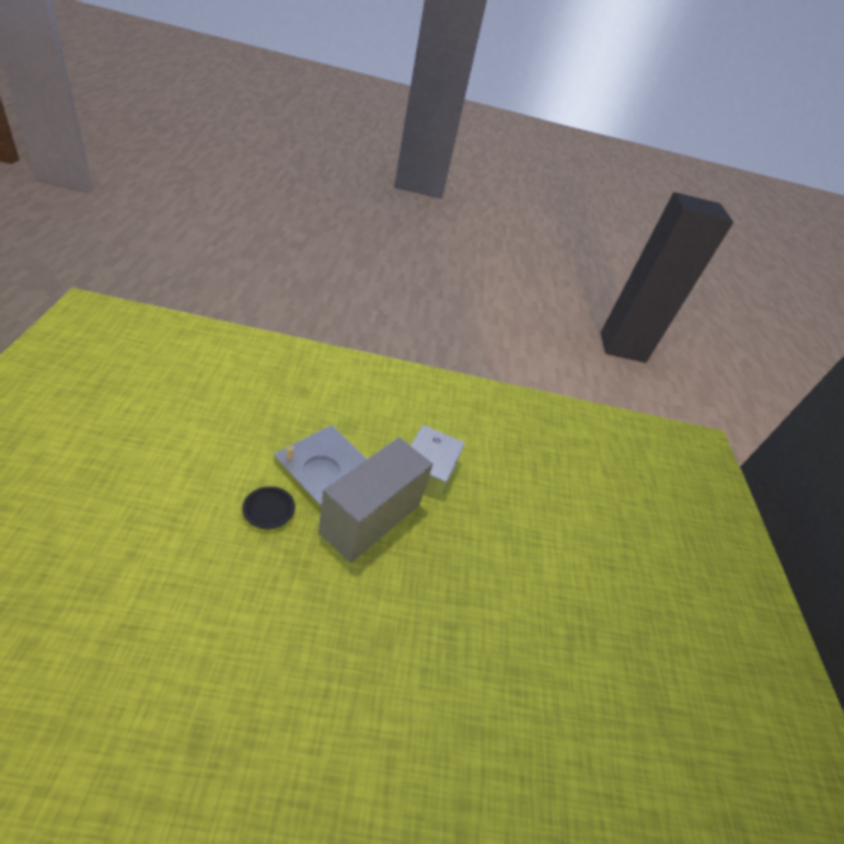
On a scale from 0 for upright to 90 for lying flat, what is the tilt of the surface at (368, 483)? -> 90 deg
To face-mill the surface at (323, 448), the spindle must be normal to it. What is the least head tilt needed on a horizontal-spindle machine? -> 88 deg
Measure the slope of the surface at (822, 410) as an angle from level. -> 90 deg
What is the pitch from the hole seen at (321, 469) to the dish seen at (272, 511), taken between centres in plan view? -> 7.0 centimeters
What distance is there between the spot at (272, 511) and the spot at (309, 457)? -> 7.5 centimeters
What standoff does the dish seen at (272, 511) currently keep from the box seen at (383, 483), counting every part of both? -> 3.0 centimeters
